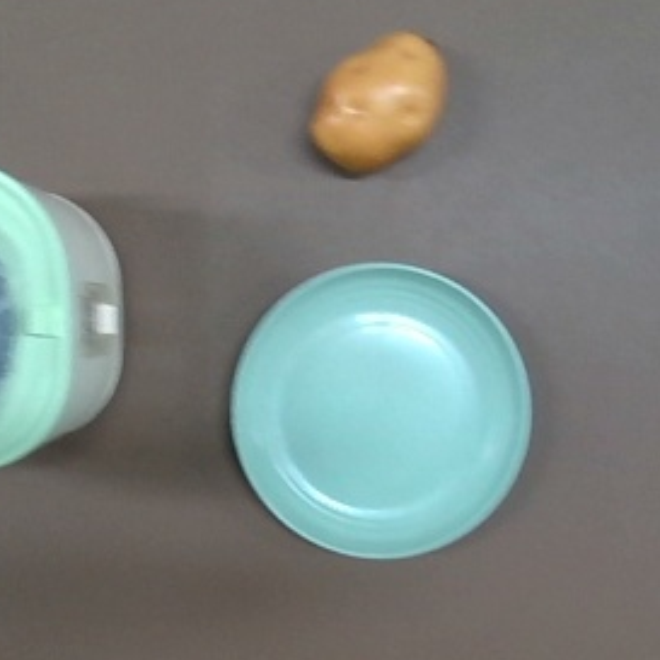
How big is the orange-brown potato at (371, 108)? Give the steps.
Actual span ≈ 9.1 cm
Edges: (315, 143), (443, 66)
Apparent span = √((443 − 315)² + (143 − 66)²) = 149 px
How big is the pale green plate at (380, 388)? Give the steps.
Actual span ≈ 19.9 cm
Edges: (233, 410), (530, 410)
Apparent span = 530 − 233 = 297 px
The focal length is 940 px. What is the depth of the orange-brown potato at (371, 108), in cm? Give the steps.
Distance = focal length × actual span ÷ apparent span = 940 × 9.1 ÷ 149 = 57.4 cm
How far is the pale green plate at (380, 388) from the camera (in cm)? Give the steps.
Distance = focal length × actual span ÷ apparent span = 940 × 19.9 ÷ 297 = 63.0 cm
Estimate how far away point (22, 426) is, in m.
0.480
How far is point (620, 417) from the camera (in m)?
0.646
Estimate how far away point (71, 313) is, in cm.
48.9
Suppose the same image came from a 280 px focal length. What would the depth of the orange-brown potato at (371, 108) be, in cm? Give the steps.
Distance = focal length × actual span ÷ apparent span = 280 × 9.1 ÷ 149 = 17.1 cm
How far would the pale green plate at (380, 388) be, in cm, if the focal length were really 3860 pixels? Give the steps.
Distance = focal length × actual span ÷ apparent span = 3860 × 19.9 ÷ 297 = 258.6 cm
